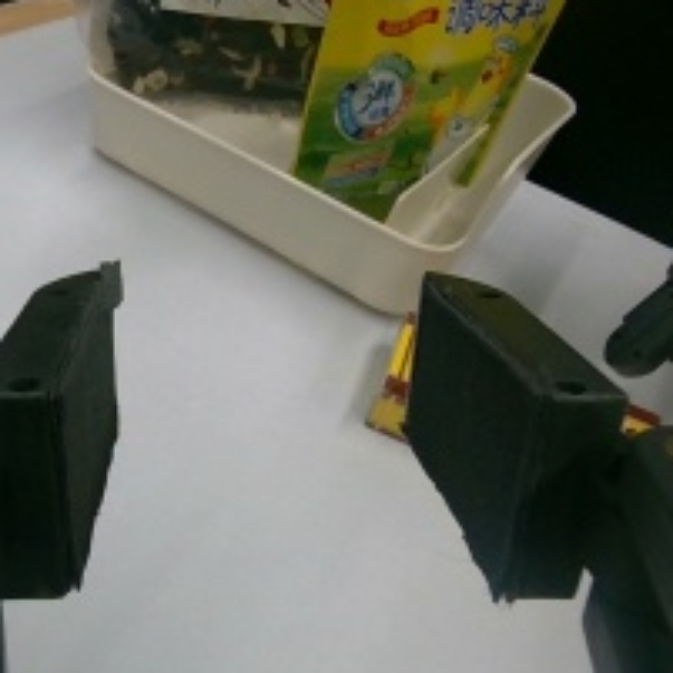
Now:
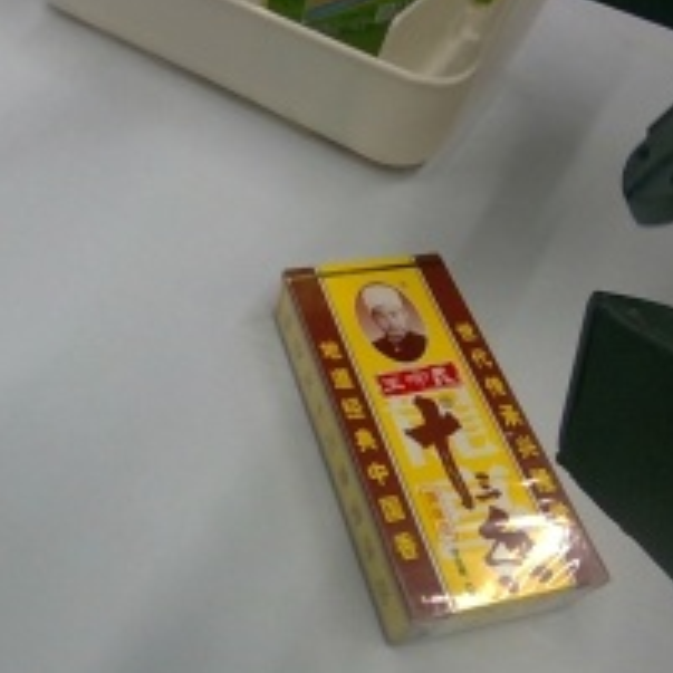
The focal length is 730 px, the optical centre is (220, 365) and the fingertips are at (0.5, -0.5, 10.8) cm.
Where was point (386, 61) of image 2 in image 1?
[391, 229]
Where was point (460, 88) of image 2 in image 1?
[450, 255]
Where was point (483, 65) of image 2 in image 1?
[469, 238]
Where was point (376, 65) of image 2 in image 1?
[383, 231]
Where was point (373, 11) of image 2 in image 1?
[377, 186]
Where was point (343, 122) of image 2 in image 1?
[349, 273]
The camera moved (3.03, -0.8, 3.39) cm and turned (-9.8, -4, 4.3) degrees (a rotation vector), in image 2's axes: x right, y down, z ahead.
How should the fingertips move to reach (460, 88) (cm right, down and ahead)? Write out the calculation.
Match in image 1: (450, 255)
Lens distortion: small
Corrected for the turn = (450, 255) rotated by (9.8, 4, -4.3) degrees = (505, 98)
Parallax in x = 505 − 460 = 45 px
Pixels from centre = 505 − 220 = 285 px
Depth = (focal length × move right − pixels from centre × move ahead) ÷ parallax = (730 × 3.03 − 285 × 3.39) ÷ 45 = (2211.9 − 966.15) ÷ 45 = 1245.75 ÷ 45 = 27.7 cm
Right of the camera = (x − centre x) × depth ÷ focal length = (460 − 220) × 27.7 ÷ 730 = 9.1 cm
Down from the camera = (y − centre y) × depth ÷ focal length = (88 − 365) × 27.7 ÷ 730 = -10.5 cm
From the fingertips = (right, down, depth) − fingertips = (9.1, -10.5, 27.7) − (0.5, -0.5, 10.8) = (8.6, -10.0, 16.9) cm
Between the fingers? no
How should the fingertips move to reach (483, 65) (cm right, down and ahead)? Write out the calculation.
Match in image 1: (469, 238)
Lens distortion: small
Corrected for the turn = (469, 238) rotated by (9.8, 4, -4.3) degrees = (525, 76)
Parallax in x = 525 − 483 = 42 px
Pixels from centre = 525 − 220 = 305 px
Depth = (focal length × move right − pixels from centre × move ahead) ÷ parallax = (730 × 3.03 − 305 × 3.39) ÷ 42 = (2211.9 − 1033.95) ÷ 42 = 1177.95 ÷ 42 = 28.0 cm
Right of the camera ≈ 10.2 cm
Down from the camera ≈ -11.7 cm
From the fingertips = (right, down, depth) − fingertips = (10.2, -11.7, 28.0) − (0.5, -0.5, 10.8) = (9.7, -11.2, 17.2) cm
Between the fingers? no
